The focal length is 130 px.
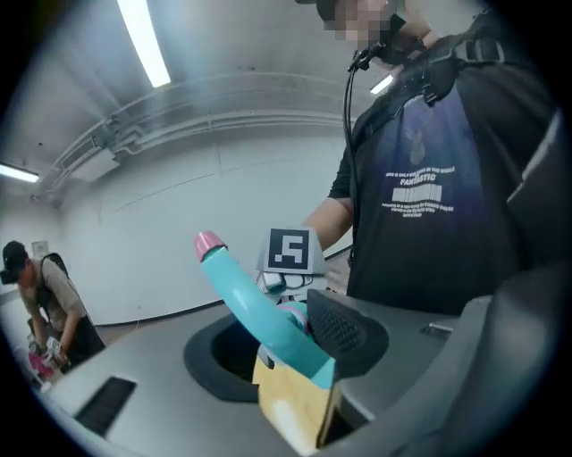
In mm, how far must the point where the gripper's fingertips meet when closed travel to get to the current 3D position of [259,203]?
2575

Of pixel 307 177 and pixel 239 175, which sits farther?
pixel 307 177

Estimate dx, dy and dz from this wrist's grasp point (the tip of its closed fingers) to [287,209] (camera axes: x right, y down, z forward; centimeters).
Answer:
(2.5, -39.4, 266.7)

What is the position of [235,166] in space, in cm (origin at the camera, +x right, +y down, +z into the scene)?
(-97.4, -115.3, 240.9)

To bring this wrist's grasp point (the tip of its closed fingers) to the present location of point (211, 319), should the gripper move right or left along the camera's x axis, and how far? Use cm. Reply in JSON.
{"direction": "left", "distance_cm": 130.6}

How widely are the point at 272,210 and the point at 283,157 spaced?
1187 mm

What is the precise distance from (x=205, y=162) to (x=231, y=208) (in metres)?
1.06

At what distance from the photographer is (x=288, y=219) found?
2788 mm

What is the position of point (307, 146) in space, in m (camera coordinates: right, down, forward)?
(0.501, -1.867, 2.901)

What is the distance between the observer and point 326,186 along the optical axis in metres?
3.09

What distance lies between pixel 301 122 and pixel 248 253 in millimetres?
3123

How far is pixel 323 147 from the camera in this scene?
10.014 feet

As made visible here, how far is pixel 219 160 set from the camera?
2301 mm

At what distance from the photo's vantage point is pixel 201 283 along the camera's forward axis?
2.22 m

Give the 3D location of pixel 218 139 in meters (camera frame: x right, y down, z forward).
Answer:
(-1.342, -1.723, 2.266)

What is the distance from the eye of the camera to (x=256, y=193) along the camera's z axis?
100.99 inches

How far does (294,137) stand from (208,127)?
72.85 inches

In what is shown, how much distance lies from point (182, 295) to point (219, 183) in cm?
231.4

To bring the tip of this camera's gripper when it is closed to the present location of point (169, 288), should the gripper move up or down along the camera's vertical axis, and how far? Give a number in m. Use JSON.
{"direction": "down", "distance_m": 1.174}

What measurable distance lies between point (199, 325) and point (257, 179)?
2.89m

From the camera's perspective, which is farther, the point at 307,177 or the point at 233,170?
the point at 307,177

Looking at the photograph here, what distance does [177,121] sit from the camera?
1.78 meters

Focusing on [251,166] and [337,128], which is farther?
[337,128]

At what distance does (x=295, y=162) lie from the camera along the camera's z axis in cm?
281.6

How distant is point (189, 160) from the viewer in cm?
210.0
